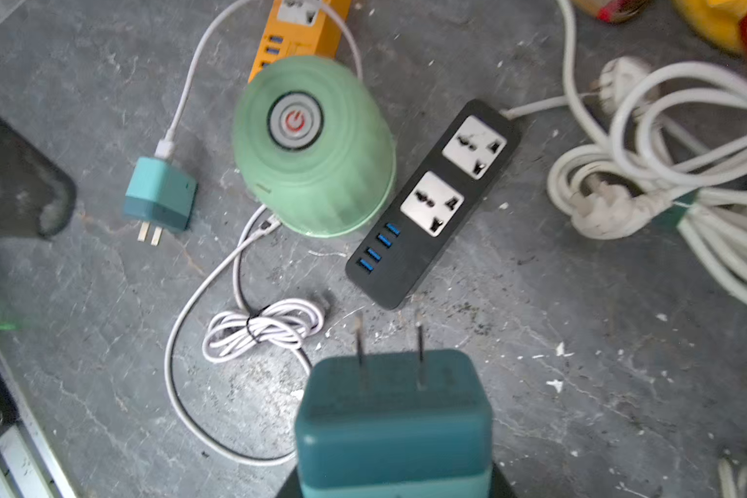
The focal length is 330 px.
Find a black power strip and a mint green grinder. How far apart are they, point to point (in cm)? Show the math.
Black power strip: pixel (399, 249), depth ≈ 23.7 cm
Mint green grinder: pixel (312, 136), depth ≈ 16.2 cm
Gap in the image plane ≈ 6.3 cm
Depth gap = 23.7 - 16.2 = 7.5 cm
Total distance = √(gap in the image plane² + depth gap²) = √(6.3² + 7.5²) = 9.8 cm
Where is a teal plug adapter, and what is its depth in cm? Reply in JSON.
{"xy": [162, 189], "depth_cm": 25.8}
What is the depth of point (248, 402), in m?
0.266
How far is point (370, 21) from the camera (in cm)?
29.0
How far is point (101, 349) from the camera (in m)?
0.285
